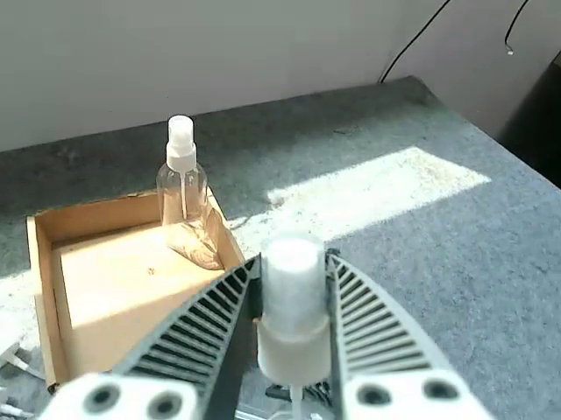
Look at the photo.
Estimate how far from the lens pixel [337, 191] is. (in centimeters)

Maybe 47.3 cm.

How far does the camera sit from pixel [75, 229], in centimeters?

About 35.4 cm.

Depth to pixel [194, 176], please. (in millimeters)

About 319 mm from the camera.

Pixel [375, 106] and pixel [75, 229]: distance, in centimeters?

Just about 46.3 cm.

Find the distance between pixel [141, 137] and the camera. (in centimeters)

47.5 cm.

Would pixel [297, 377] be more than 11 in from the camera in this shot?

no

